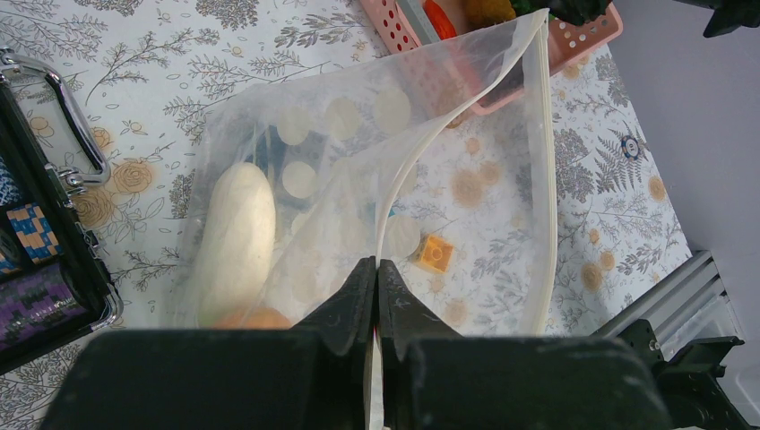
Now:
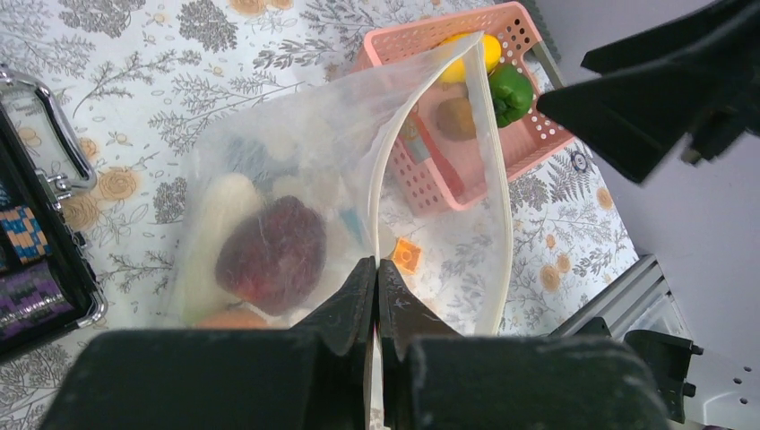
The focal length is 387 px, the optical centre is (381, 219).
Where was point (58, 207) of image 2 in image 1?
[70, 204]
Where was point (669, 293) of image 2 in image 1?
[723, 293]
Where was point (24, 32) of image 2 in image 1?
[33, 12]
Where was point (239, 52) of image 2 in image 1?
[260, 29]
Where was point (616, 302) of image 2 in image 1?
[663, 303]
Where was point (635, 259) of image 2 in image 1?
[688, 256]
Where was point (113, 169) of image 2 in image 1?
[128, 161]
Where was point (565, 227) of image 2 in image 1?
[611, 221]
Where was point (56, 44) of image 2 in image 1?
[67, 24]
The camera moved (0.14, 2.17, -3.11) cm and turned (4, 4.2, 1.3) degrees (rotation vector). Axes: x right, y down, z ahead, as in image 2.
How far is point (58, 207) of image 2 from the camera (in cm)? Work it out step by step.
Match in image 1: (70, 204)
Lens distortion: small
With the camera's turn undone = (70, 204) rotated by (-4, -4.2, -1.3) degrees = (20, 239)
Shift in x = 20 − 58 = -38 px
Pixels from centre = 20 − 381 = -361 px
Depth = (focal length × move right − pixels from centre × move ahead) ÷ shift = (387 × 0.14 − (-361) × (-3.11)) ÷ (-38) = (54.18 − 1122.71) ÷ (-38) = -1068.53 ÷ (-38) = 28.1 cm
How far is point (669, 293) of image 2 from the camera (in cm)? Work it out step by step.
Match in image 1: (723, 293)
Lens distortion: small
With the camera's turn undone = (723, 293) rotated by (-4, -4.2, -1.3) degrees = (682, 309)
Shift in y = 309 − 293 = 16 px
Pixels from centre = 309 − 219 = 90 px
Depth = (focal length × move down − pixels from centre × move ahead) ÷ shift = (387 × 2.17 − 90 × (-3.11)) ÷ 16 = (839.79 − (-279.9)) ÷ 16 = 1119.69 ÷ 16 = 70.0 cm
